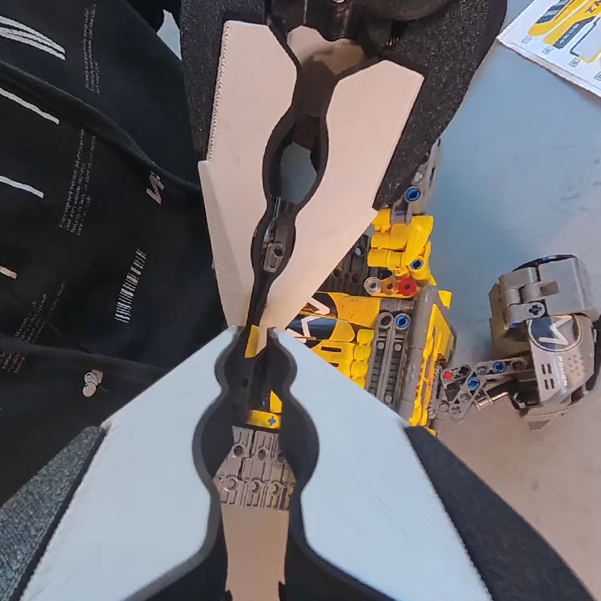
More than 30 cm between the camera and point <515, 365>?

no

Could you estimate how far point <130, 249> is from the camera?

approx. 29.7 cm

What is the direct line distance between point <197, 364> and point <442, 581>?

approx. 7.1 cm

Point <9, 391> and point <197, 364>: which is further from the camera?

point <9, 391>

How distant is point <9, 391> from point <279, 27>?

approx. 19.8 cm

Please tell me the depth of point <277, 505> as seen from the camera.

approx. 22.6 cm

does point <442, 581> sit further than 3.2 cm away from the lens

yes

